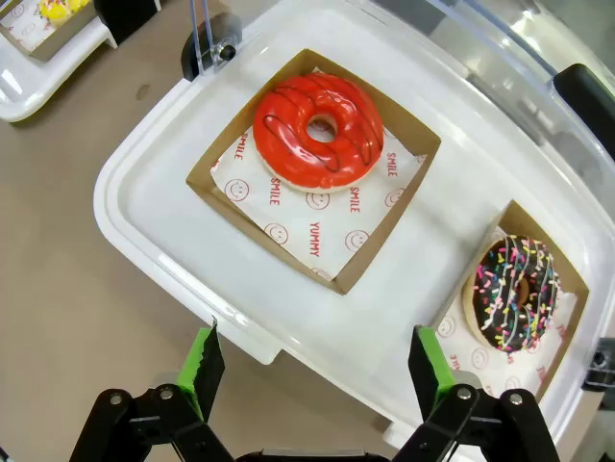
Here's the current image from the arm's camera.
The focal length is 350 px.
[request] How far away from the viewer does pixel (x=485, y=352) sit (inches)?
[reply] 9.9 in
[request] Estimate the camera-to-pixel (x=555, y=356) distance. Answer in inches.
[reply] 9.5 in
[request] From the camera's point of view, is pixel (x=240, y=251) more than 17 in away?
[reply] No
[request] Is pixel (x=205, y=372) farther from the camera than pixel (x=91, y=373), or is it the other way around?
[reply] Pixel (x=91, y=373)
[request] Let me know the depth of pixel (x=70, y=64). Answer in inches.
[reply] 8.9 in
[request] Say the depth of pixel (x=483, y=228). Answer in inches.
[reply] 10.5 in
